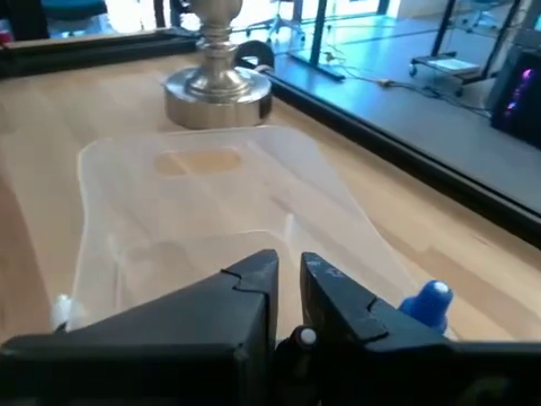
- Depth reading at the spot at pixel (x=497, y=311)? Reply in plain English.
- It's about 0.233m away.
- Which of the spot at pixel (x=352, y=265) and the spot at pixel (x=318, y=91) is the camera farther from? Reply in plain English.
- I'd go with the spot at pixel (x=318, y=91).
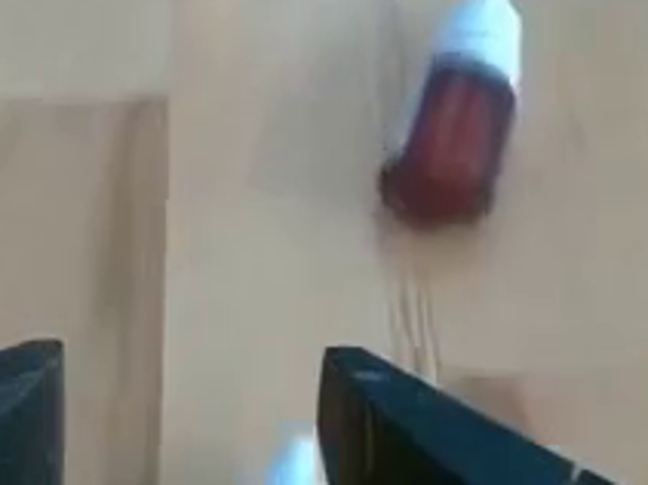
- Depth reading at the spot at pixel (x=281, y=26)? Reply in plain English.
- It's about 0.197m away.
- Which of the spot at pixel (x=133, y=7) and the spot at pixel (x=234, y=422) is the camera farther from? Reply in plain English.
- I'd go with the spot at pixel (x=133, y=7).
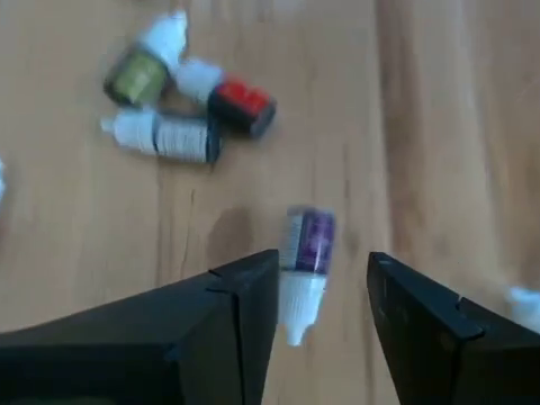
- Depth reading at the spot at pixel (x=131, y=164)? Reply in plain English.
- It's about 0.158m away.
